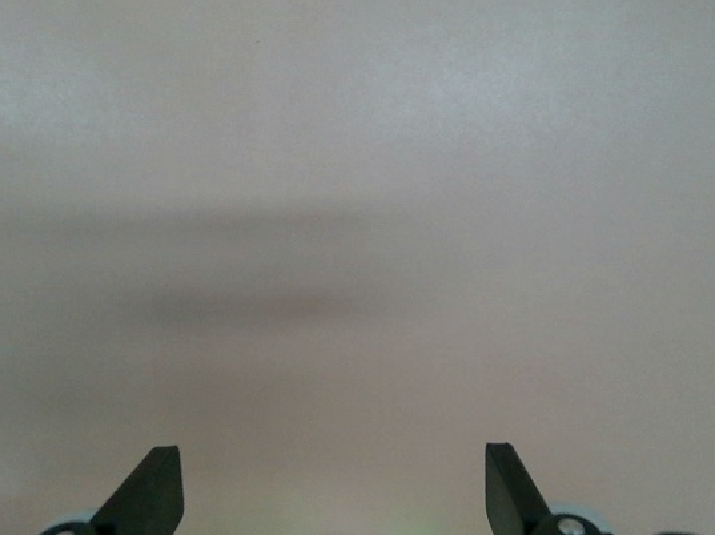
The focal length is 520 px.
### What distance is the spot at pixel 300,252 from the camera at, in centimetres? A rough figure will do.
~62 cm

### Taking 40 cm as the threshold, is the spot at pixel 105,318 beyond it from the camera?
Yes

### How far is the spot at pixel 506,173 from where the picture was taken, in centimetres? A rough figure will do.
~58 cm

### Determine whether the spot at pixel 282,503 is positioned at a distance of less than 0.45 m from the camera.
No

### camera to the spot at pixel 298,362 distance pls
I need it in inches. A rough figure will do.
~26 in

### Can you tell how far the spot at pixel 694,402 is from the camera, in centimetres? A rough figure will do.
~64 cm

